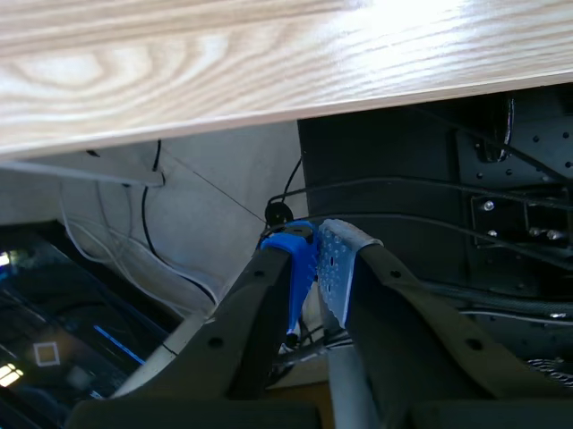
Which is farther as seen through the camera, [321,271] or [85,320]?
[85,320]

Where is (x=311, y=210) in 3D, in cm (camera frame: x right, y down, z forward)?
(2.4, -1.3, 37.9)

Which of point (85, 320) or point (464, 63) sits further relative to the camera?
point (85, 320)

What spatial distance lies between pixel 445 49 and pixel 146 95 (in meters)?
0.123

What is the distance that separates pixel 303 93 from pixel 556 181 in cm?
33.9

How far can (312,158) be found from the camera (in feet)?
1.224

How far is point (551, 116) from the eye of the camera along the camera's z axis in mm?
351

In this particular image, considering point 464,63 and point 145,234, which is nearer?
point 464,63

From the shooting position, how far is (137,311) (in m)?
0.786

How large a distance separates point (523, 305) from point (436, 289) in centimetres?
7.9

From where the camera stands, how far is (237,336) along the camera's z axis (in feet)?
0.224

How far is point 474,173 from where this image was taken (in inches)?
14.12

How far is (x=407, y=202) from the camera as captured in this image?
0.371 metres

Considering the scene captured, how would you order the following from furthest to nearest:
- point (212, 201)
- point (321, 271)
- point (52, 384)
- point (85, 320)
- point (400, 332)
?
point (212, 201)
point (85, 320)
point (52, 384)
point (321, 271)
point (400, 332)

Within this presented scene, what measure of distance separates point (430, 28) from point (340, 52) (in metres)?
0.037

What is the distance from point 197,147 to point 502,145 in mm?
683

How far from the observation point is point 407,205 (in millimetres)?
371

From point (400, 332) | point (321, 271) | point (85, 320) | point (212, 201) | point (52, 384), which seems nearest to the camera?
point (400, 332)

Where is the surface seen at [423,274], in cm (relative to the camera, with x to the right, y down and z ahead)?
(14.3, 5.6, 37.4)

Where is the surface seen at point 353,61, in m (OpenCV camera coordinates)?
(0.026, -0.065, 0.141)

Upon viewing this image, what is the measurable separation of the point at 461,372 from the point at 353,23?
0.133 meters

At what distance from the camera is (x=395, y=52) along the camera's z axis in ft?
0.462

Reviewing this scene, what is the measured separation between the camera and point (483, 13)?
139mm
